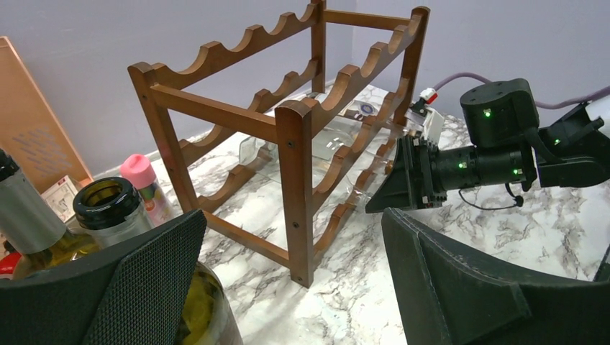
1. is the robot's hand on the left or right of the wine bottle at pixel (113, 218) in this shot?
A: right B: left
A
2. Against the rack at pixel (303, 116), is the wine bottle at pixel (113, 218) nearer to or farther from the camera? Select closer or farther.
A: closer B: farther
A
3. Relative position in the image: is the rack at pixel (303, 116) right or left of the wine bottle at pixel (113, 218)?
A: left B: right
B
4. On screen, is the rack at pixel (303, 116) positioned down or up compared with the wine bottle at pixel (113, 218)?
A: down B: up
B
